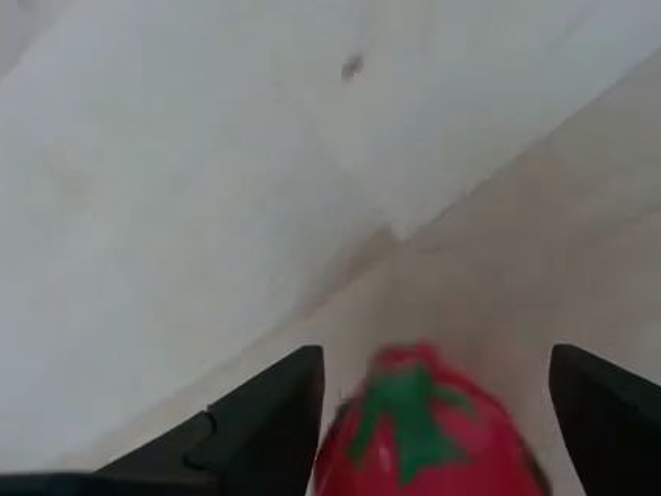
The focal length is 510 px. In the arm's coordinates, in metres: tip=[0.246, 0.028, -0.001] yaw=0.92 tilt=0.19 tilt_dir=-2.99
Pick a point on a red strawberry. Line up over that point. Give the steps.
Red strawberry: at (431, 481)
Going straight down, the gripper lands at: (442, 371)
Error right in the image ~ -0.001 m
Error up in the image ~ -0.009 m
Image right, in the arm's axes = (cos(yaw), sin(yaw)) = (cos(0.92), sin(0.92)) = (0.606, 0.796)
Image up, in the arm's axes = (-sin(yaw), cos(yaw)) = (-0.796, 0.606)
Move = error right * image right + error up * image up = -0.001 * (0.606, 0.796) + (-0.009) * (-0.796, 0.606) = (0.007, -0.006) m
Goal = tip + move = (0.246, 0.028) + (0.007, -0.006) = (0.253, 0.022) m
Length of the move = sqrt(0.007**2 + (-0.006)**2) = 0.009 m
Lined up already (within 0.02 m)? 0.009 < 0.02, so yes
